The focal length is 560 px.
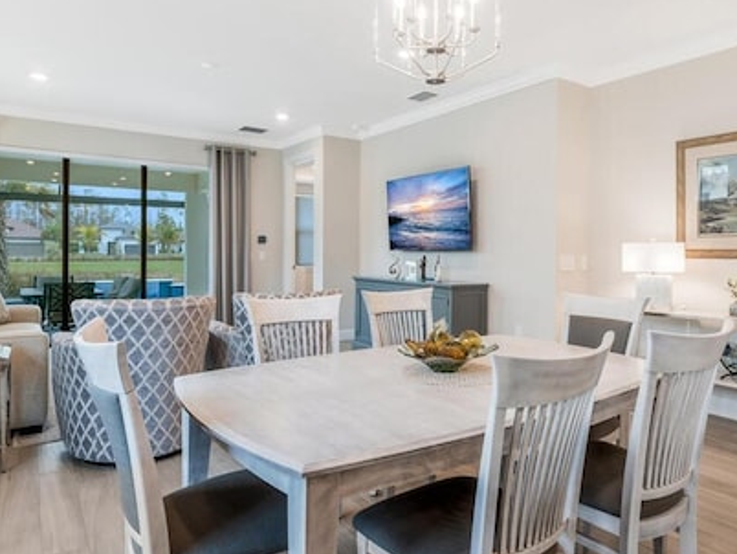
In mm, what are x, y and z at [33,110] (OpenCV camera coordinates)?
(-3644, -1834, 6294)

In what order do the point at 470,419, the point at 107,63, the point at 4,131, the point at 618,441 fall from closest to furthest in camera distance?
the point at 470,419 < the point at 618,441 < the point at 107,63 < the point at 4,131

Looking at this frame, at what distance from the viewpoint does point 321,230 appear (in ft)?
22.9

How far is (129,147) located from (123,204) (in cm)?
93

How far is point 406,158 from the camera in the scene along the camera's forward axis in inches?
249

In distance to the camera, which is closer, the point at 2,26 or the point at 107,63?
the point at 2,26

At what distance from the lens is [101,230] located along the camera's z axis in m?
7.51

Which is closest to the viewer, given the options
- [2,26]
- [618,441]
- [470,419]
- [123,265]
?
[470,419]

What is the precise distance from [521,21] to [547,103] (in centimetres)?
105

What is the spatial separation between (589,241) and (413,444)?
3810 mm

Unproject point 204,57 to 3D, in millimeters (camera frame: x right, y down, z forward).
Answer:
(-1326, -1798, 4567)

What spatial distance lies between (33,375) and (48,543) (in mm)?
1633

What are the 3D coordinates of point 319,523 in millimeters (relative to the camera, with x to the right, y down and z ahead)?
(-108, 569, 1326)

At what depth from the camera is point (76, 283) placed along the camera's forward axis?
737 centimetres

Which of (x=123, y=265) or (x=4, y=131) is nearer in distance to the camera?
(x=4, y=131)

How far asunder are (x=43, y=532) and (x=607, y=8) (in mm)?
4193

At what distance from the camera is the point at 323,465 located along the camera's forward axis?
1.29 m

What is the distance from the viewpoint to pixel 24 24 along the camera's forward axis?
396cm

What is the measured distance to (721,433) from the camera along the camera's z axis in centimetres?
365

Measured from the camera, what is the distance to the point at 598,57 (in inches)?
169

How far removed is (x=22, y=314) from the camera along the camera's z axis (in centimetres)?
545

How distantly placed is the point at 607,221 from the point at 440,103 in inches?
85.0

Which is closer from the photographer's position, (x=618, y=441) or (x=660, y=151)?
(x=618, y=441)
